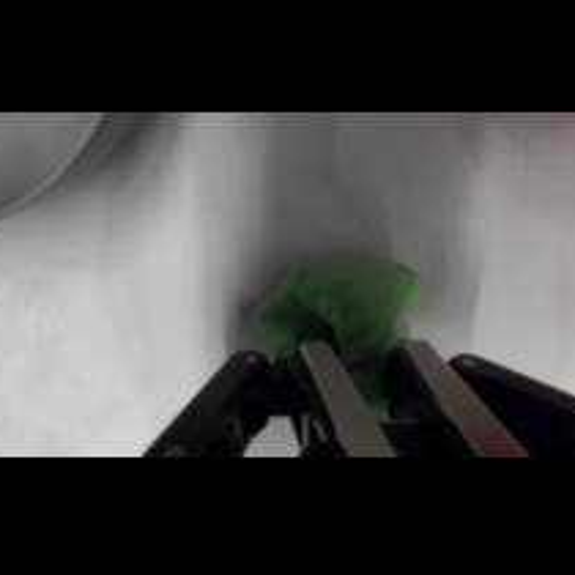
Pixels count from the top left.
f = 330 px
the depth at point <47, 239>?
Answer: 16.9 centimeters
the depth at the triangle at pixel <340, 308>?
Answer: 12.8 centimeters
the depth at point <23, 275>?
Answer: 17.4 centimeters
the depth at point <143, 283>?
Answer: 17.6 centimeters
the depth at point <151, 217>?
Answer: 16.7 centimeters
